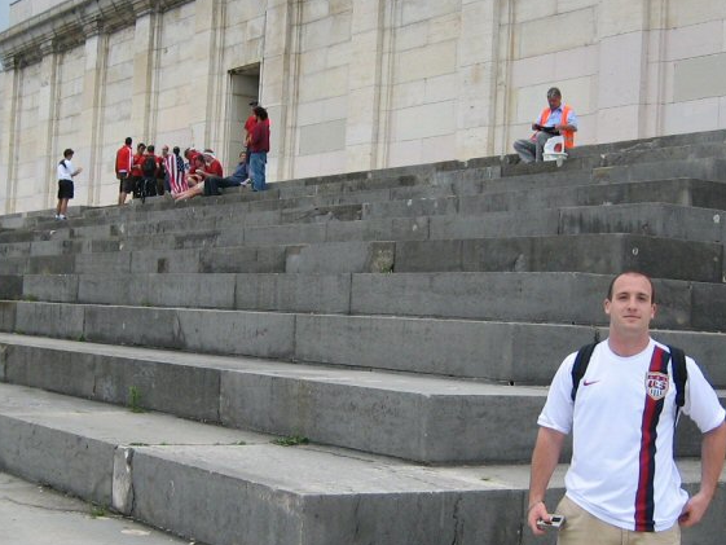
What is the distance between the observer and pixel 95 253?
15.1 meters

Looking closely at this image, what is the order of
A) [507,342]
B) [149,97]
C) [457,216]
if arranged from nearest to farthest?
[507,342]
[457,216]
[149,97]

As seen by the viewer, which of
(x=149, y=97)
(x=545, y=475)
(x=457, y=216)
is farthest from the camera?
(x=149, y=97)

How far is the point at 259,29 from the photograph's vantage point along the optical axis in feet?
91.5

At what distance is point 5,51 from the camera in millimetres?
39856

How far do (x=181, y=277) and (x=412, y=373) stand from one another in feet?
15.5

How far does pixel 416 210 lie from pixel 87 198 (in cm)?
2332

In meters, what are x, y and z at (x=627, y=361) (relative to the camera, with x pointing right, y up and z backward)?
(0.98, -0.33, -4.40)

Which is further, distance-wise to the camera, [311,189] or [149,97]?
[149,97]

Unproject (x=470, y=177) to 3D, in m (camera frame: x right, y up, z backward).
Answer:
(1.38, 1.21, -15.24)

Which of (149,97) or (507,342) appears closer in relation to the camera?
(507,342)

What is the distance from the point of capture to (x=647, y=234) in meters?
8.51

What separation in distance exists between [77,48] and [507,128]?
63.8 feet

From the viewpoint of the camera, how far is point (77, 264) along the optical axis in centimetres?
1511

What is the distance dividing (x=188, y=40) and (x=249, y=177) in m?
9.85

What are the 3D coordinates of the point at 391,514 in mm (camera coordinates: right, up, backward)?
(124, -1055, -5111)

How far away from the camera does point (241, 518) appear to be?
5264 mm

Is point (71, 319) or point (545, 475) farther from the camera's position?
point (71, 319)

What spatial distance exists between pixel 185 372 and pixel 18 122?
1317 inches

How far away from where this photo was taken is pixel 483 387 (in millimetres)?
6683

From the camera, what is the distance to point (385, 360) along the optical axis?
778 cm

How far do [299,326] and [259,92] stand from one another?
19.7 meters

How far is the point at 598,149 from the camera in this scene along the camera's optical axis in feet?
49.3
